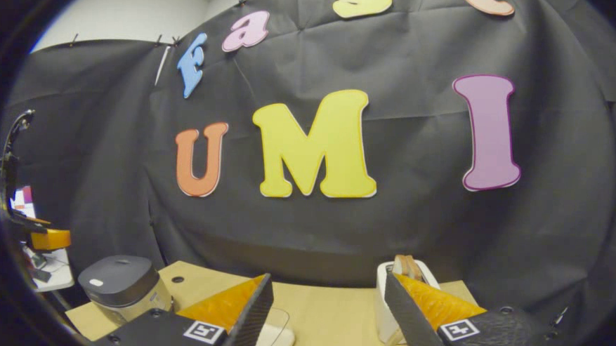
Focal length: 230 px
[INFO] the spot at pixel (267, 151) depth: 70.7 centimetres
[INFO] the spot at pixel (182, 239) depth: 95.0 centimetres
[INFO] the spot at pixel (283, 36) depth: 70.4 centimetres
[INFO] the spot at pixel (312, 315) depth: 52.6 centimetres
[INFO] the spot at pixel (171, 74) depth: 105.9 centimetres
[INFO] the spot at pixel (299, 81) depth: 65.8 centimetres
